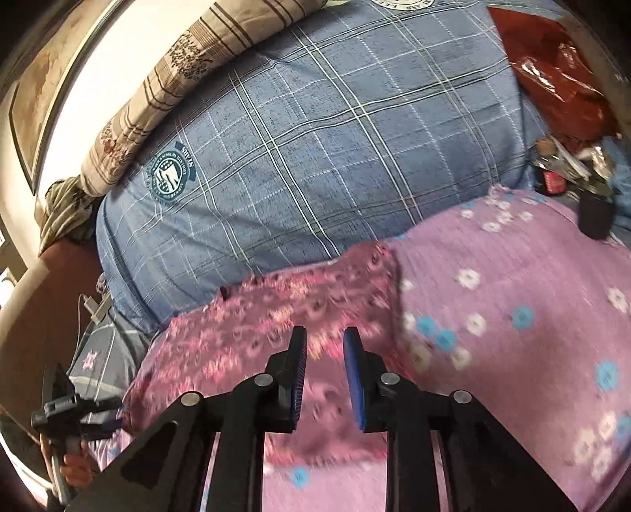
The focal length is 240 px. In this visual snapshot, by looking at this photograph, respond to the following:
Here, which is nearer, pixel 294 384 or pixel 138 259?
pixel 294 384

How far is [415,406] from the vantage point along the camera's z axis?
0.201ft

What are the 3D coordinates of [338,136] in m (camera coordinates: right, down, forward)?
(0.030, -0.203, 0.331)

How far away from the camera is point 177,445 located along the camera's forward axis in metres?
0.045

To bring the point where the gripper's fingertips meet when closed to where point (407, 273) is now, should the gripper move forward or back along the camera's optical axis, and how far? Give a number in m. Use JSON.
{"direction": "forward", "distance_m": 0.139}

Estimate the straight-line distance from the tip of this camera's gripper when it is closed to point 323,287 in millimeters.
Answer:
178

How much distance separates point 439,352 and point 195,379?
0.983 feet

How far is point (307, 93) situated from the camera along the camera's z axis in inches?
12.52

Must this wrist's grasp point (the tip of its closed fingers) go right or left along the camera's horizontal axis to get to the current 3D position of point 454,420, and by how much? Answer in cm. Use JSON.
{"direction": "right", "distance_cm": 4.0}

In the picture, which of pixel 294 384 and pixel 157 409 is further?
pixel 157 409

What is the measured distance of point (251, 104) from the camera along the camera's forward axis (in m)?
0.338

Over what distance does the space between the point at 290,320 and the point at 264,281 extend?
12.2 centimetres

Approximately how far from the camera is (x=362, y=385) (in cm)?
7.4

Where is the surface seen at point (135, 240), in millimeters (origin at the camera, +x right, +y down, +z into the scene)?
(-477, -74, 495)

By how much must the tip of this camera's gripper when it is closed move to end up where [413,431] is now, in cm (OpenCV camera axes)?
(2.5, 0.9, -7.7)

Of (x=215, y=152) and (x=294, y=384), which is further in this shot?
(x=215, y=152)

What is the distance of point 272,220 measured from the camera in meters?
0.398

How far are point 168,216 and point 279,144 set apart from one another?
0.951 ft

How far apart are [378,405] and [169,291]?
587 mm

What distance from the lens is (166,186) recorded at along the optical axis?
16.66 inches

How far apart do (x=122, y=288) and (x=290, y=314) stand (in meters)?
0.591

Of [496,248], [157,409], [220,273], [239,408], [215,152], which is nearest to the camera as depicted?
[239,408]

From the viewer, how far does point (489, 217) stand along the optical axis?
0.239 m

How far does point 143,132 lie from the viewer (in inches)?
13.82

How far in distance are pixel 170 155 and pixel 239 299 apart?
33.8 centimetres

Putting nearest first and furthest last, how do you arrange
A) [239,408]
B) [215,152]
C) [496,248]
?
[239,408] < [496,248] < [215,152]

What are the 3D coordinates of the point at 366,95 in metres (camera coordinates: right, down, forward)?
(0.074, -0.268, 0.301)
